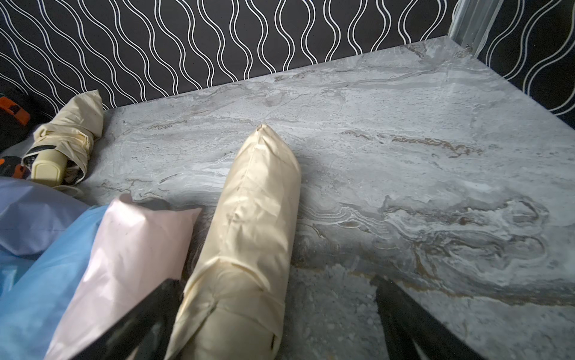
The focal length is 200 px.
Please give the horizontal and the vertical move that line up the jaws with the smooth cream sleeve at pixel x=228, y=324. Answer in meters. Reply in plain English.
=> 0.024 m left and 0.012 m down should do it.
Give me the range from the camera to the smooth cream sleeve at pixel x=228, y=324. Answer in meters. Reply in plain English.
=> Approximately 0.094 m.
